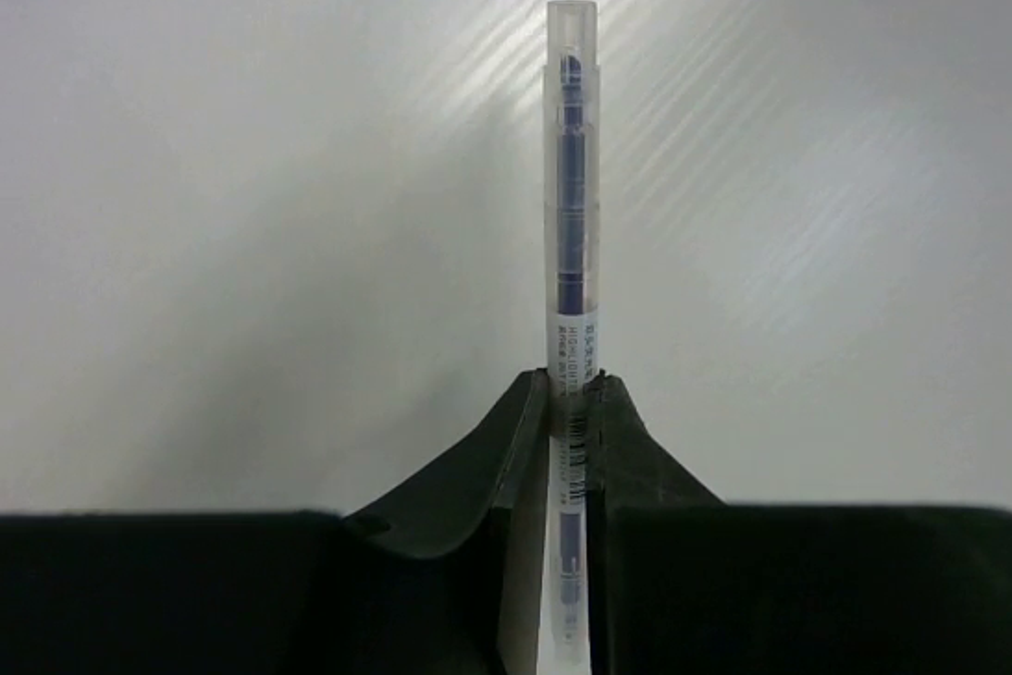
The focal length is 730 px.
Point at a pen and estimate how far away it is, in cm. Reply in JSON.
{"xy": [568, 176], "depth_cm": 13.2}
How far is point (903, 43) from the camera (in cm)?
21.9
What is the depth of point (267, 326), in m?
0.196
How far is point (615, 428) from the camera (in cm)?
11.0
